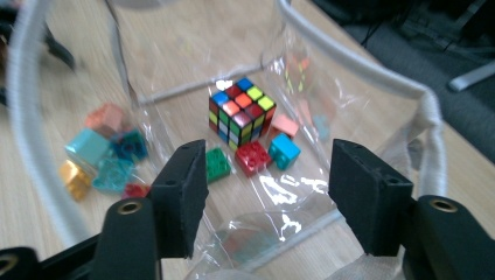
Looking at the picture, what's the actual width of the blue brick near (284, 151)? ~3.6 cm.
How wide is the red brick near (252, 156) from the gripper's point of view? ~3.4 cm.
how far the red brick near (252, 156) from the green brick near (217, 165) ~4.2 cm.
